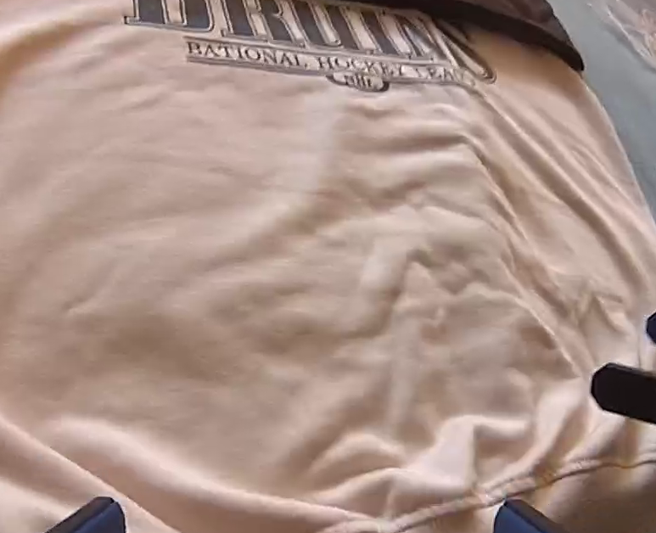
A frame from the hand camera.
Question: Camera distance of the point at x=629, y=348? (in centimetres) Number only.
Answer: 31.5

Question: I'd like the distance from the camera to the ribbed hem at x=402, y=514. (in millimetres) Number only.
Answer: 206

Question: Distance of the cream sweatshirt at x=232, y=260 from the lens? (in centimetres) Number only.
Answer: 23.1

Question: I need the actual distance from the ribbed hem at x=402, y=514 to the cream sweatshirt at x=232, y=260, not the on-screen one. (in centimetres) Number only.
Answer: 11.0

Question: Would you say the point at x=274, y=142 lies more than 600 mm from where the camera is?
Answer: No

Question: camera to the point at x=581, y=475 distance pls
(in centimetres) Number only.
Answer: 24.7

